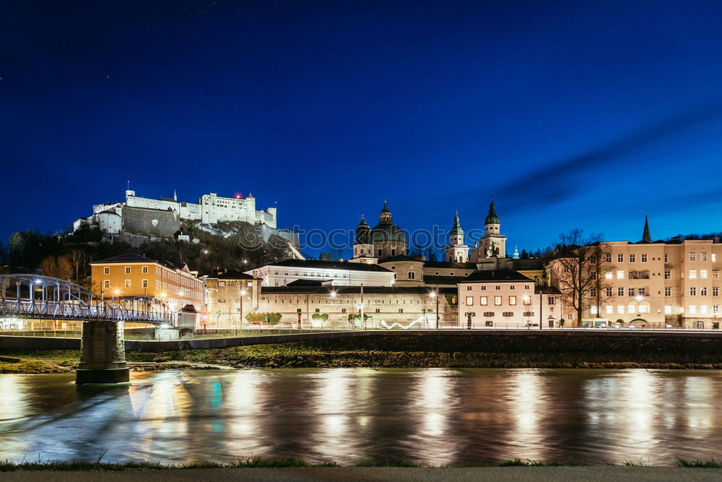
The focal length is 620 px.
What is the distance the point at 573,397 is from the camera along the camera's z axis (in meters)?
28.3

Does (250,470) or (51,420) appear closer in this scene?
(250,470)

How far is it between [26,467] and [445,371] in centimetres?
3117

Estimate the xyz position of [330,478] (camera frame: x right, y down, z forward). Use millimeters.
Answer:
(-539, 4173, 10812)

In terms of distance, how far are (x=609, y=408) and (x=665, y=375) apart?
1693 centimetres

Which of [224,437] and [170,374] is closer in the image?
[224,437]

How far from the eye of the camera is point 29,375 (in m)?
35.9

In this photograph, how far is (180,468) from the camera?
1214cm

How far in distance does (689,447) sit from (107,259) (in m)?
66.5

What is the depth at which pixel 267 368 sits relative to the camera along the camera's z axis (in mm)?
41844

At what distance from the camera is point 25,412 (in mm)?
22984

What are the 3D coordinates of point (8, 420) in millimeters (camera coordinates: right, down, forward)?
(-12232, 6210, 21344)

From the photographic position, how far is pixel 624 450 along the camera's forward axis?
16.8m

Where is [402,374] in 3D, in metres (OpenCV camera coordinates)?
(2.60, 8.36, 38.53)

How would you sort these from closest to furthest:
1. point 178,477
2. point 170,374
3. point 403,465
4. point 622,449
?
point 178,477
point 403,465
point 622,449
point 170,374

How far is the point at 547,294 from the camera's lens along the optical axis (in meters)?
71.3

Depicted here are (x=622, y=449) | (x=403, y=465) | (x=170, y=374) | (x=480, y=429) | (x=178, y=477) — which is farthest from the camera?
(x=170, y=374)

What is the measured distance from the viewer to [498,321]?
70.1m

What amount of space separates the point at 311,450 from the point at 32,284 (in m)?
21.3

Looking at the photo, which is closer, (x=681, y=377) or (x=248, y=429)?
(x=248, y=429)

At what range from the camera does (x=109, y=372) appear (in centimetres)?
3200

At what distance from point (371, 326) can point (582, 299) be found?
23727 millimetres

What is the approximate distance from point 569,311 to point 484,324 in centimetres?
1063
